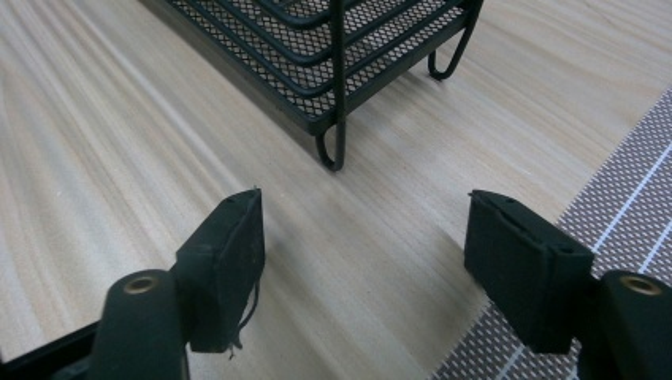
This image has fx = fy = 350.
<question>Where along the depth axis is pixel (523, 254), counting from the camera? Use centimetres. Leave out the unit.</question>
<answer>6.8</answer>
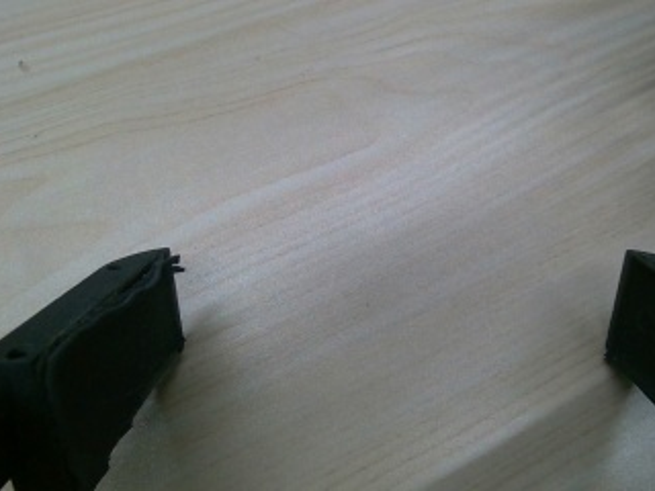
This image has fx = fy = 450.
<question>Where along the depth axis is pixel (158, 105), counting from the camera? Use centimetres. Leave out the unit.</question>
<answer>13.7</answer>
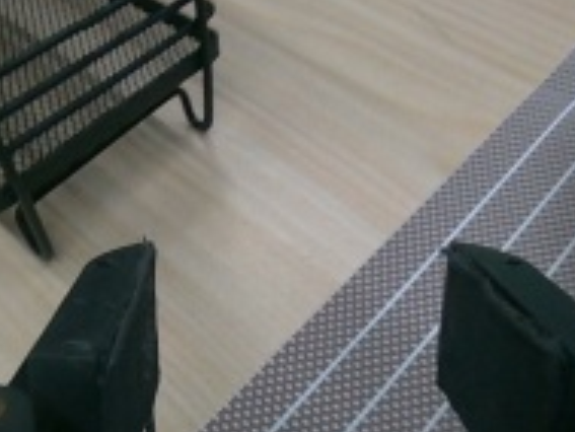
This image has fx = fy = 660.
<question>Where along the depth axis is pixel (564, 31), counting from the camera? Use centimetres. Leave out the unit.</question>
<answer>24.1</answer>
